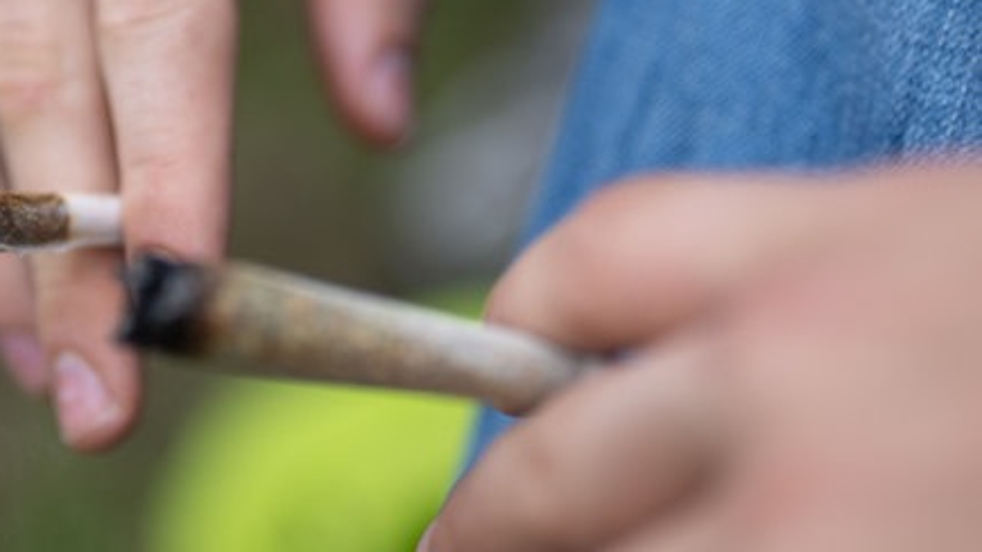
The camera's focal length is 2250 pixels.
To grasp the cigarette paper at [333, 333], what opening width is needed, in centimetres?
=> It measures about 1 cm.
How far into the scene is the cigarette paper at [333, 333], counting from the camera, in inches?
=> The camera is 10 in from the cigarette paper at [333, 333].
